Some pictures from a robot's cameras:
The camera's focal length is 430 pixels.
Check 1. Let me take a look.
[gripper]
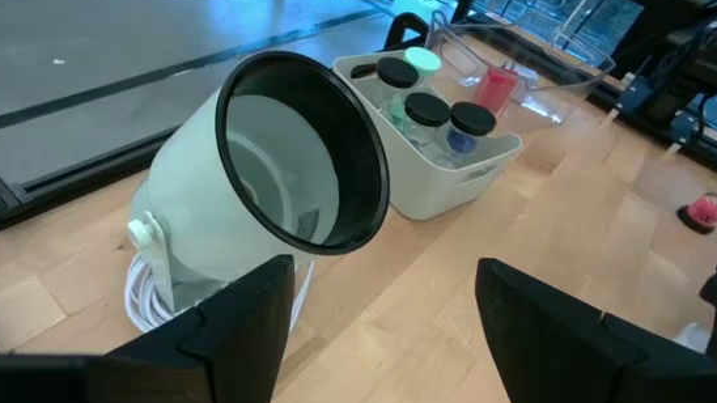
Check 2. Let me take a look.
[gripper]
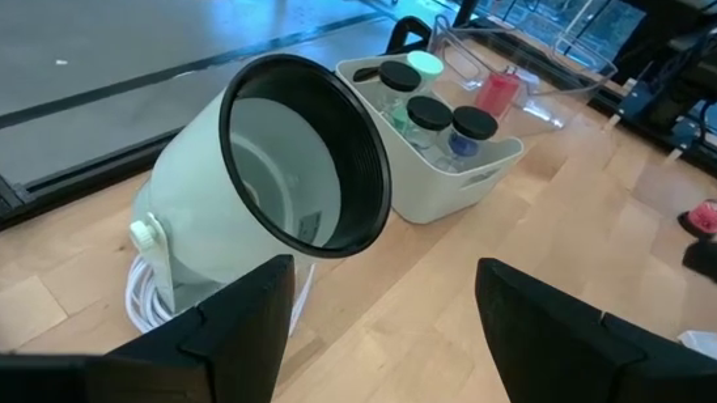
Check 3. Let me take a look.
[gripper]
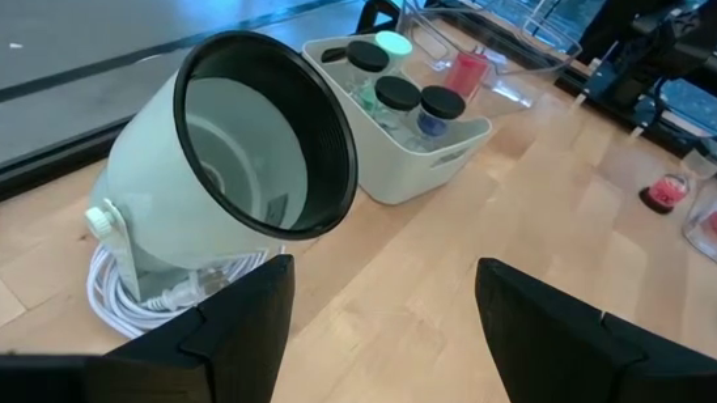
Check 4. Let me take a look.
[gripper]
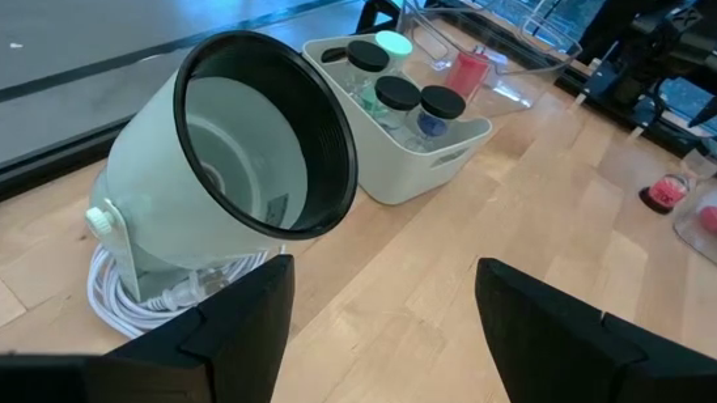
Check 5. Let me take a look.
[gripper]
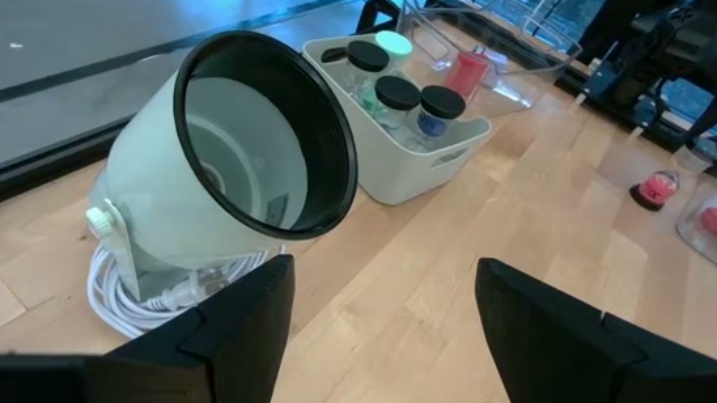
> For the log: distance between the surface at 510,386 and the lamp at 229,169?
around 24.5 centimetres
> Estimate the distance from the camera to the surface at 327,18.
around 255.8 centimetres
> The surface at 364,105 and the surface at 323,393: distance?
around 25.4 centimetres
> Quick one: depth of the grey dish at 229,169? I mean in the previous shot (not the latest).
around 29.3 centimetres
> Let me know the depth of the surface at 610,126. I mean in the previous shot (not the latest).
around 73.0 centimetres
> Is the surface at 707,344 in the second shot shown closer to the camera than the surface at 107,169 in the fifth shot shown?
no
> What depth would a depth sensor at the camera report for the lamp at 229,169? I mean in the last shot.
around 29.2 centimetres
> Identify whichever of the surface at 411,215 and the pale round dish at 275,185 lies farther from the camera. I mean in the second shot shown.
the surface at 411,215
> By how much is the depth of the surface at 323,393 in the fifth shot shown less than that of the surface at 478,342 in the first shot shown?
6.5 centimetres
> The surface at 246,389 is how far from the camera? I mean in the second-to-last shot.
around 7.2 centimetres
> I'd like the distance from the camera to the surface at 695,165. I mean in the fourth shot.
around 69.2 centimetres
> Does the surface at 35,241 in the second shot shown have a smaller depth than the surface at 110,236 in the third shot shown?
no
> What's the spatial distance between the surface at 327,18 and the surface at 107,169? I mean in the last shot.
around 257.1 centimetres
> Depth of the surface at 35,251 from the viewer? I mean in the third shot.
around 30.3 centimetres
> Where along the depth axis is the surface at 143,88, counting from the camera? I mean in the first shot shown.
around 175.0 centimetres
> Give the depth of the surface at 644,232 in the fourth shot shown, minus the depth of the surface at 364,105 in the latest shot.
14.0 centimetres
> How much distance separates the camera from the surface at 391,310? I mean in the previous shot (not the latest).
around 36.1 centimetres
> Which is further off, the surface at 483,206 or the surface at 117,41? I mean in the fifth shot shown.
the surface at 117,41
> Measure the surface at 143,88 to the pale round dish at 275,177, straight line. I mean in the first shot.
around 174.2 centimetres
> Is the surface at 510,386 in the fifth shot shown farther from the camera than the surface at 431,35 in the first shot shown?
no
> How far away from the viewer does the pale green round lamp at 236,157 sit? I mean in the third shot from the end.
around 29.5 centimetres
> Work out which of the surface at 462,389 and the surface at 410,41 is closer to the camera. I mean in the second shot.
the surface at 462,389
